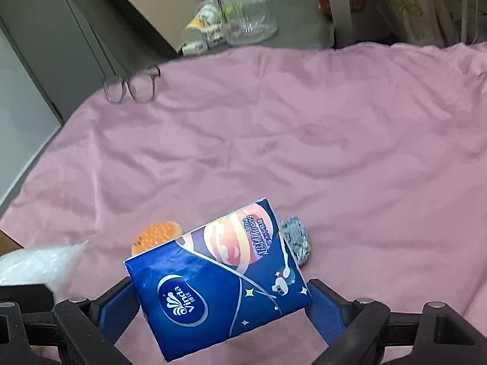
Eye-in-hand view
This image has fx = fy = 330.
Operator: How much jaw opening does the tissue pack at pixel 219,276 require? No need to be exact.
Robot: 2 in
